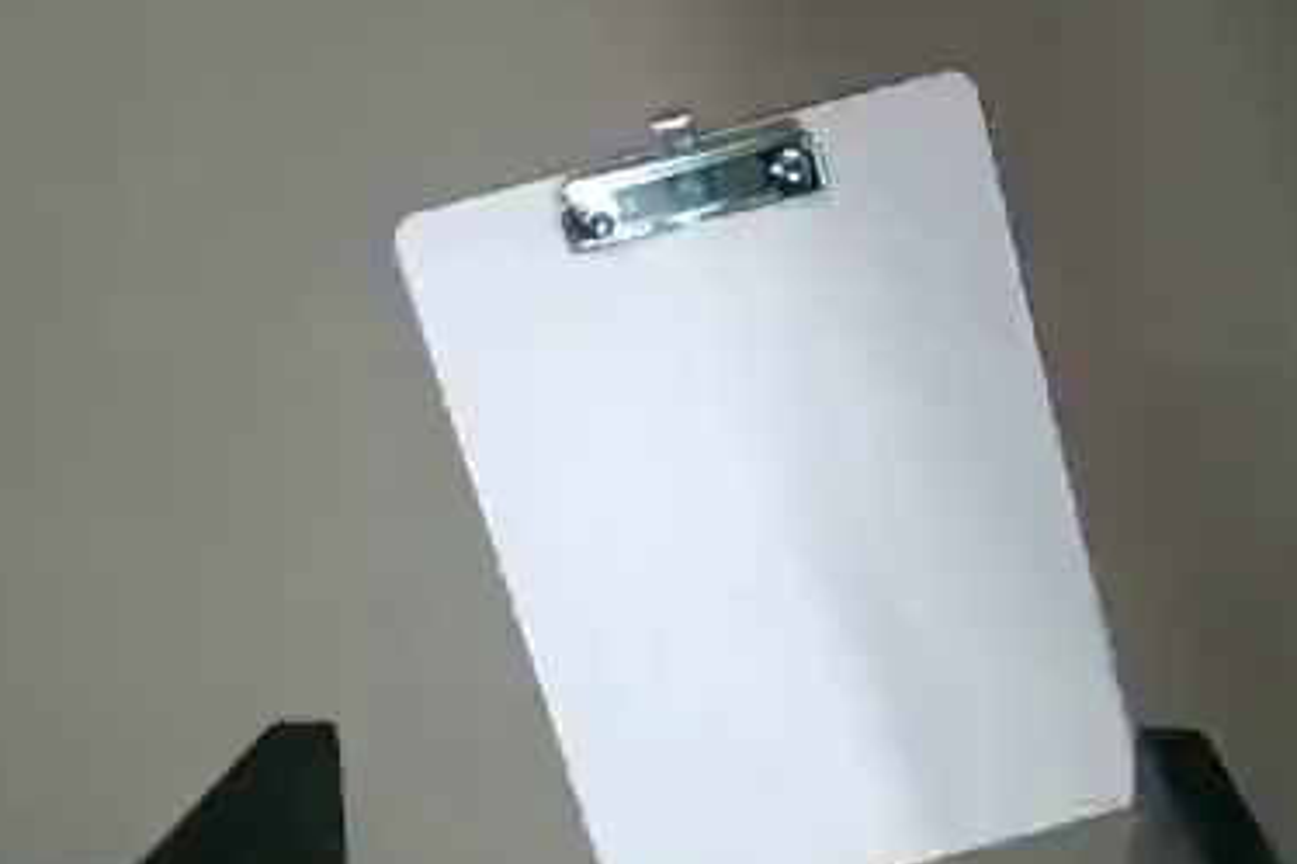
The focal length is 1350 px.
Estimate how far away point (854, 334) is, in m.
0.517
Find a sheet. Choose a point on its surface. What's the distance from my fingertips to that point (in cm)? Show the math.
Where the fingertips would meet: at (746, 751), depth ≈ 15.6 cm
Sheet: at (757, 504), depth ≈ 52.6 cm
Ahead = object depth - fingertip depth = 52.6 - 15.6 = 37.0 cm
Right of the fingertips ≈ -1.5 cm
Down from the fingertips ≈ 2.4 cm
Distance = √(ahead² + right² + down²) = √(37.0² + (-1.5)² + 2.4²) = 37.1 cm
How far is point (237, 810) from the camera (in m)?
0.119
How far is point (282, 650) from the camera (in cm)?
52.5
